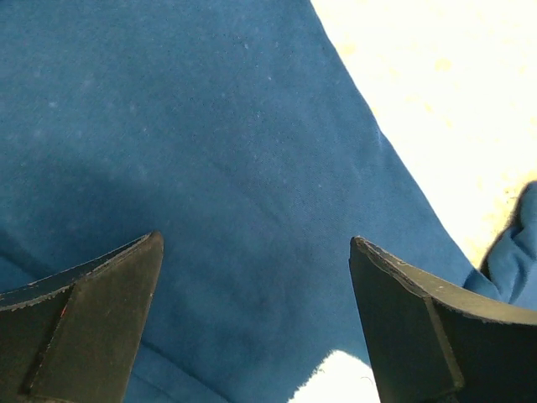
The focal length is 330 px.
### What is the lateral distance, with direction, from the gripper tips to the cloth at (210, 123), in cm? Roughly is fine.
2cm to the left, roughly.

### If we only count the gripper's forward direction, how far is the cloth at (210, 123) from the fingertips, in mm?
51mm more.

